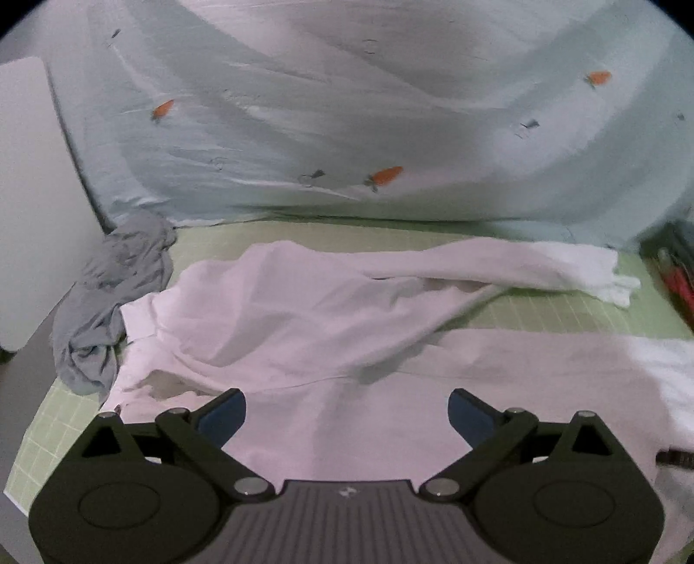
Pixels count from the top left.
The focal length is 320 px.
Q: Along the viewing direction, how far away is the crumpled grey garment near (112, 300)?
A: 0.413 m
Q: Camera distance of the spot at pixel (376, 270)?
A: 0.429 m
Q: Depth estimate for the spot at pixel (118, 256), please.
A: 0.485 m
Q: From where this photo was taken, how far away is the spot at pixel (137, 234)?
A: 0.560 m
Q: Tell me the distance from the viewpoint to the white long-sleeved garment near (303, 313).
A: 0.361 m
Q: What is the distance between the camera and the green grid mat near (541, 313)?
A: 0.408 m
